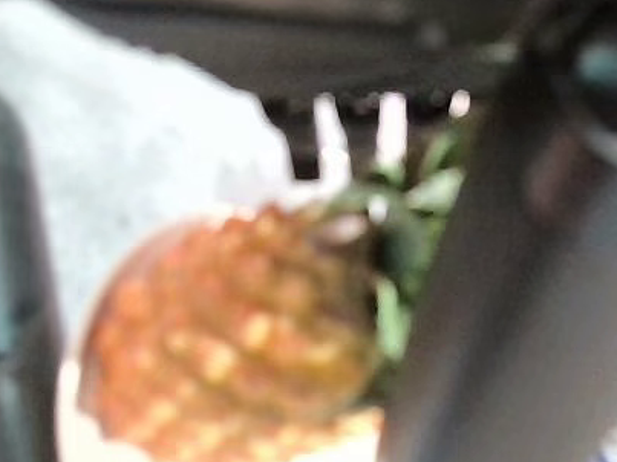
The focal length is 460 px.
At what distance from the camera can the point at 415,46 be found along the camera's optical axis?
0.06 meters

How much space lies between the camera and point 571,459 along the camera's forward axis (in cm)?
7.2

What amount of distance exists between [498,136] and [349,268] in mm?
56

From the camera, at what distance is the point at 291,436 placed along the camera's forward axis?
0.11 meters

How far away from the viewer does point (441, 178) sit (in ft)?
0.35

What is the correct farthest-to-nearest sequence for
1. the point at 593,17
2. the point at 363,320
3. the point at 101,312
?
the point at 101,312 > the point at 363,320 > the point at 593,17

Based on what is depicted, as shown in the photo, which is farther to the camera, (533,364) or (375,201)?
(375,201)

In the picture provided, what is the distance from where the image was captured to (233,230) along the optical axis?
0.13 metres

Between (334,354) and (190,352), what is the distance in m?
0.04

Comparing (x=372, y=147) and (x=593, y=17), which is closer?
(x=593, y=17)

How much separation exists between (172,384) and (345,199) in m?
0.07

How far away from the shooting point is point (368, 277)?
106 millimetres

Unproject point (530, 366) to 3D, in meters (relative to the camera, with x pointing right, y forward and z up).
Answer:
(0.032, 0.062, -0.020)

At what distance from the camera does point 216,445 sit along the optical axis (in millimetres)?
122

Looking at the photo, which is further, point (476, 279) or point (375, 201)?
point (375, 201)

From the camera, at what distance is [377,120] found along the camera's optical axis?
0.353ft

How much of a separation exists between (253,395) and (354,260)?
0.04m

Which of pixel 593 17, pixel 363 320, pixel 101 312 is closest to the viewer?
pixel 593 17

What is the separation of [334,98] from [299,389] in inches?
2.65

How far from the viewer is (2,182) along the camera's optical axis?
0.19 meters

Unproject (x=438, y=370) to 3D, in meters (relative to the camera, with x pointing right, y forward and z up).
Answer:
(0.021, 0.074, -0.023)

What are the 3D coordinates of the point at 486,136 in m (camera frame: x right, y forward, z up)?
(0.025, 0.061, 0.013)

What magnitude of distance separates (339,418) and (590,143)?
85mm
